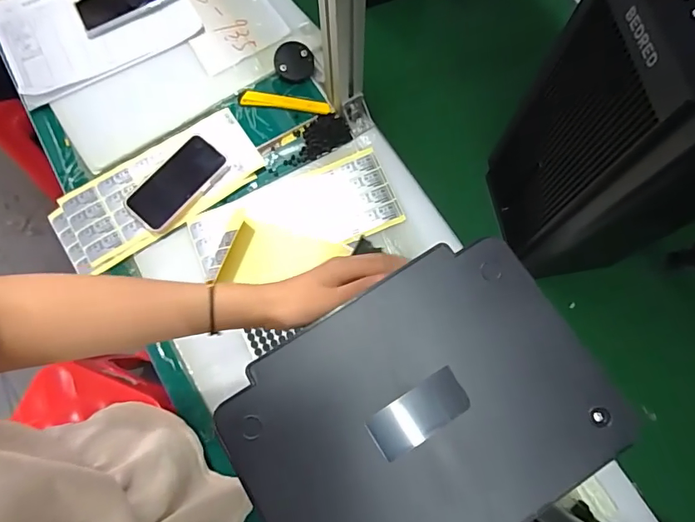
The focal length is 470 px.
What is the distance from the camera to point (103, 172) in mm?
675

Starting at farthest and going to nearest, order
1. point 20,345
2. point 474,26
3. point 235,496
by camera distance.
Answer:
1. point 474,26
2. point 235,496
3. point 20,345

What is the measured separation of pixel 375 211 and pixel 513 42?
348 millimetres

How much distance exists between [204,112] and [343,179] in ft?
0.780

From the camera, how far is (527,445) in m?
0.245

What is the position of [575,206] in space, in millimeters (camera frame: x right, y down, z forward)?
(233, -56, 478)

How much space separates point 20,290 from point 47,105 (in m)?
0.488

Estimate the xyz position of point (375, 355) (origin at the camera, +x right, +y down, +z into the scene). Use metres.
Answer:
(0.016, 0.053, 0.261)

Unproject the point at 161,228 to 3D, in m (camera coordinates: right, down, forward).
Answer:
(-0.257, -0.044, 0.648)

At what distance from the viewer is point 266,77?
0.717 m

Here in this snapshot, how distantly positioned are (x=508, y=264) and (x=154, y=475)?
0.358 m

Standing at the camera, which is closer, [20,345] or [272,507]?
[272,507]

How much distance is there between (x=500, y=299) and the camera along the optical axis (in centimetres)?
26.5

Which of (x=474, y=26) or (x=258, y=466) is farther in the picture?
(x=474, y=26)

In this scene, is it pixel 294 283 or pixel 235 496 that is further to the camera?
pixel 235 496

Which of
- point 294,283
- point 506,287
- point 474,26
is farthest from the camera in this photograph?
point 474,26

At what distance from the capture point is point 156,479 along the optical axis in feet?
1.365

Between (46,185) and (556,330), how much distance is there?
4.431 ft

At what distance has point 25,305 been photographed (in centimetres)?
34.8

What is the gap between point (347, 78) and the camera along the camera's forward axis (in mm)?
664

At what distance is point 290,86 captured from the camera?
2.343 ft

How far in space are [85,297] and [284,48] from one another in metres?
0.503

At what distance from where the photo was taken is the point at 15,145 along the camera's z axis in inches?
44.90
